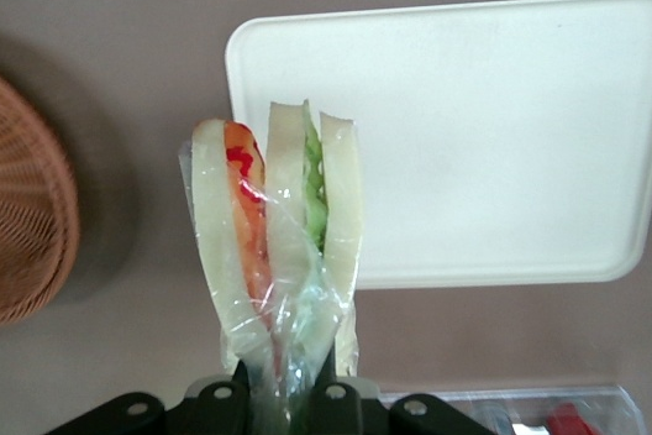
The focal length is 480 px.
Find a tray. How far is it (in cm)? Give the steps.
Position in the image: (510, 132)
Endpoints: (454, 5), (474, 286)
Size in pixels = √((474 − 454)² + (286 − 5)²) = 282 px
True size ≈ 27.5 cm
Distance from the camera = focal length × true size ÷ size in pixels = 480 × 27.5 ÷ 282 = 46.8 cm
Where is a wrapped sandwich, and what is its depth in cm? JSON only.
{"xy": [280, 225], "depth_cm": 14.1}
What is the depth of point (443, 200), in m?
0.465
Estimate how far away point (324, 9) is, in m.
0.406
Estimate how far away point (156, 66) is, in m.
0.433
